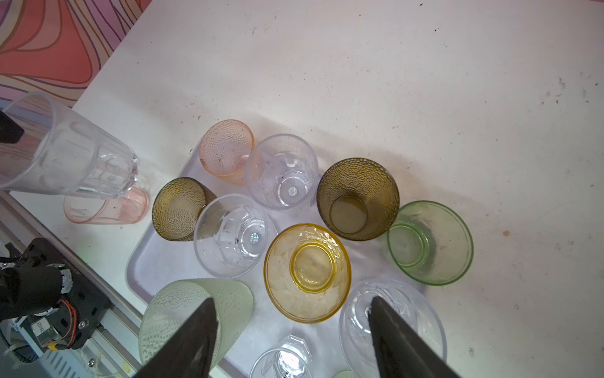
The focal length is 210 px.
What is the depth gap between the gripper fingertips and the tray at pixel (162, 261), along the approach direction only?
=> About 0.184 m
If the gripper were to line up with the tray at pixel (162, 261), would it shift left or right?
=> Left
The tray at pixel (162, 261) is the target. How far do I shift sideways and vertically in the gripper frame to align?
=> Left: 0.192 m / down: 0.154 m
